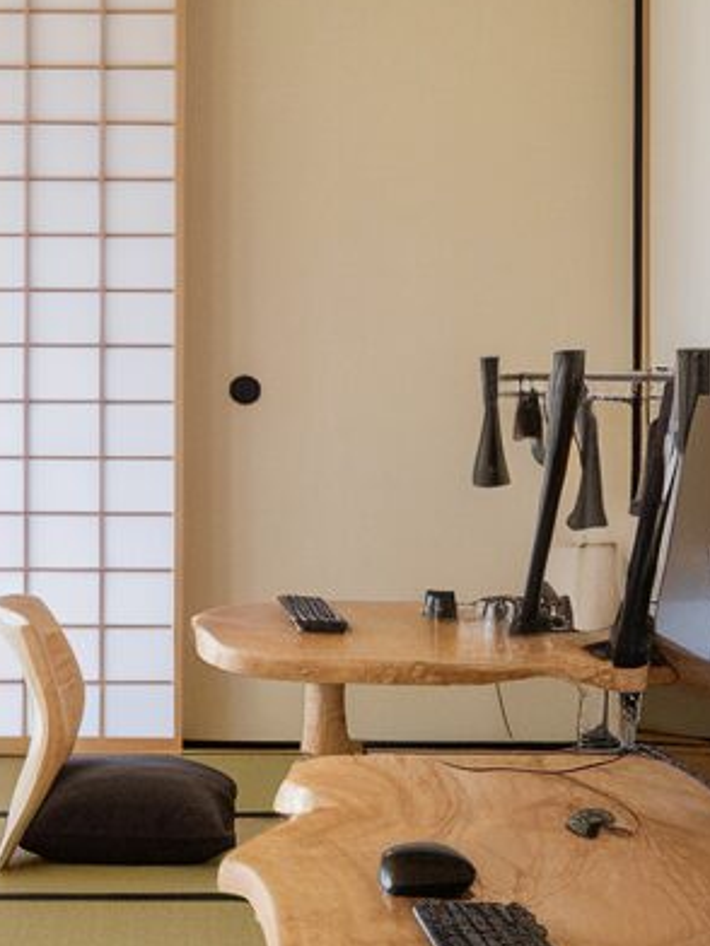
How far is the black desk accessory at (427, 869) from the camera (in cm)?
192.9
